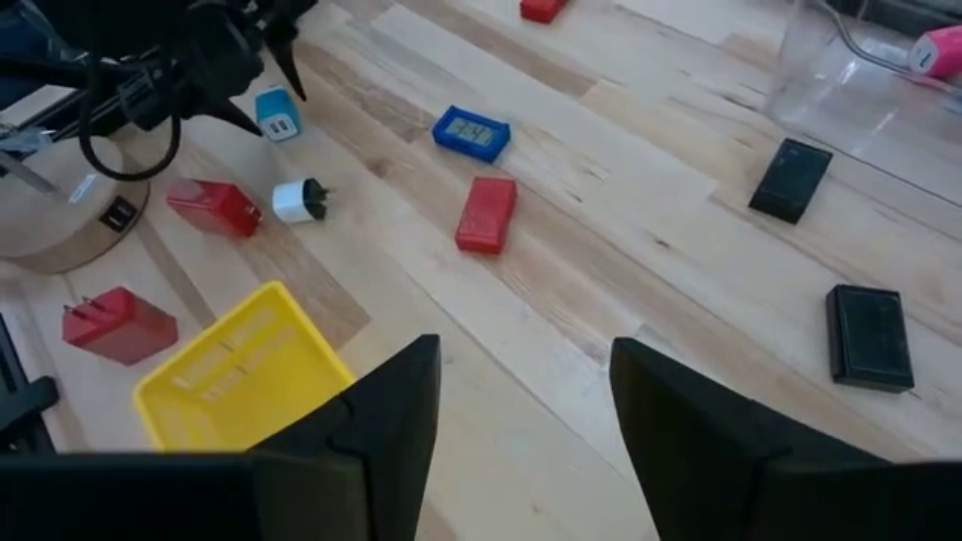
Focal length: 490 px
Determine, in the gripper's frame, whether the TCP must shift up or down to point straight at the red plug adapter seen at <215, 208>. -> Down.
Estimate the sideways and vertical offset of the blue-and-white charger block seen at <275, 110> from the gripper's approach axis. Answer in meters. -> 0.206 m left, then 0.039 m up.
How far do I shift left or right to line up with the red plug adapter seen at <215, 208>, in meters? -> 0.227 m left.
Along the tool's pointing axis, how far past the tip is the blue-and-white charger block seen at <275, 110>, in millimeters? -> Approximately 390 mm.
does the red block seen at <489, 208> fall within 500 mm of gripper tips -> Yes.
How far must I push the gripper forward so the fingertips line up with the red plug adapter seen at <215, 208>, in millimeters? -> Approximately 293 mm.
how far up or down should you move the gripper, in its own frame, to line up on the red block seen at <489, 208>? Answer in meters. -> 0.030 m down.
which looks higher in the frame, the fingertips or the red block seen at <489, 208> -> The red block seen at <489, 208>.
